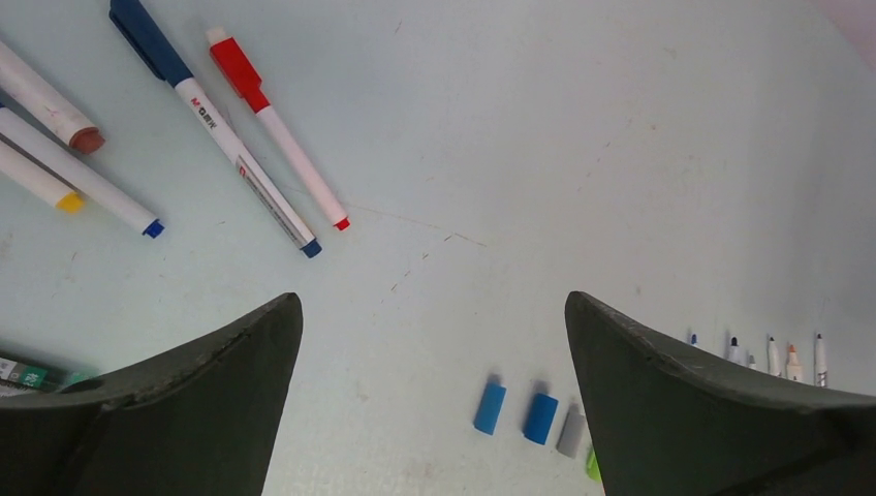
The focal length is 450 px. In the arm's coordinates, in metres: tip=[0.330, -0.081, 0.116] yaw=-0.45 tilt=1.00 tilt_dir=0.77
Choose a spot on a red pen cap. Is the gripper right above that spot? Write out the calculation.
Red pen cap: pixel (229, 57)
Spot straight below the gripper: (344, 286)
Gap right in the picture: about -0.060 m
Gap up in the picture: about 0.110 m
Picture right, in the arm's axes = (cos(yaw), sin(yaw)) = (cos(-0.45), sin(-0.45)) = (0.900, -0.435)
Picture up, in the arm's axes = (-sin(yaw), cos(yaw)) = (0.435, 0.900)
Move = gap right * picture right + gap up * picture up = -0.060 * (0.900, -0.435) + 0.110 * (0.435, 0.900) = (-0.006, 0.125) m
New position = tip + move = (0.330, -0.081) + (-0.006, 0.125) = (0.324, 0.044) m
Length of the move = sqrt((-0.006)^2 + 0.125^2) = 0.125 m
Lined up (within 0.02 m)? 0.125 >= 0.02, so no
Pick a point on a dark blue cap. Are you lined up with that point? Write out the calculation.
Dark blue cap: pixel (150, 47)
Spot straight below the gripper: (344, 286)
Gap right in the picture: about -0.092 m
Gap up in the picture: about 0.109 m
Picture right, in the arm's axes = (cos(yaw), sin(yaw)) = (cos(-0.45), sin(-0.45)) = (0.900, -0.435)
Picture up, in the arm's axes = (-sin(yaw), cos(yaw)) = (0.435, 0.900)
Move = gap right * picture right + gap up * picture up = -0.092 * (0.900, -0.435) + 0.109 * (0.435, 0.900) = (-0.035, 0.138) m
New position = tip + move = (0.330, -0.081) + (-0.035, 0.138) = (0.295, 0.057) m
Length of the move = sqrt((-0.035)^2 + 0.138^2) = 0.142 m
Lined up (within 0.02 m)? 0.142 >= 0.02, so no
